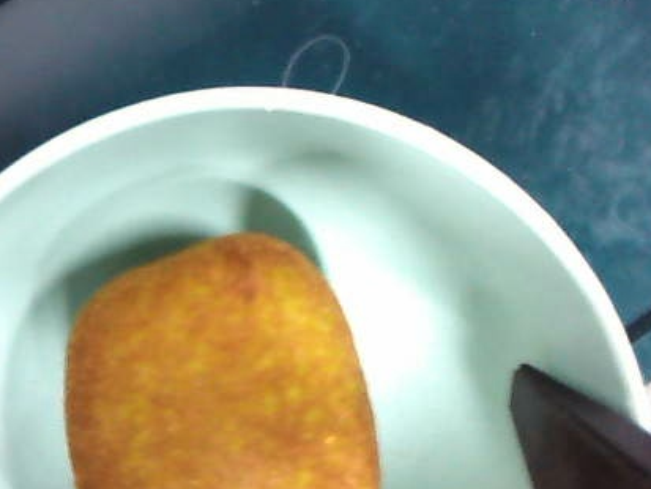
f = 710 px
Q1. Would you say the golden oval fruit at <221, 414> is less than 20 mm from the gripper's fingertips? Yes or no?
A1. yes

